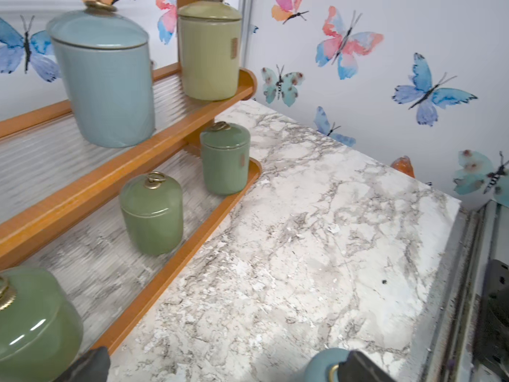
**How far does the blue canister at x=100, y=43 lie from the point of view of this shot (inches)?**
Around 7.4 inches

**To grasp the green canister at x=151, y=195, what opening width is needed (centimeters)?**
Around 6.8 centimeters

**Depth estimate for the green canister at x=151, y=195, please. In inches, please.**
Around 11.2 inches

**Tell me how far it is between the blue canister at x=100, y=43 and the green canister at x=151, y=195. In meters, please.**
Around 0.140 meters

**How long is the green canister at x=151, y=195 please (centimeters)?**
Around 9.7 centimeters

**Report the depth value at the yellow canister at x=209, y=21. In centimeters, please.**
Around 27.1 centimeters

